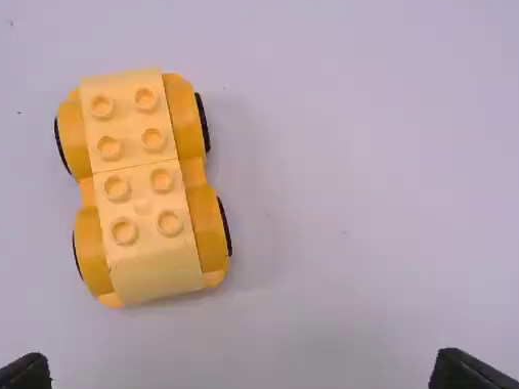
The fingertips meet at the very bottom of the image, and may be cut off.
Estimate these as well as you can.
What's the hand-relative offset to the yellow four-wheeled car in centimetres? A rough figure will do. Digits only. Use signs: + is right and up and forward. (-4, +2, +7)
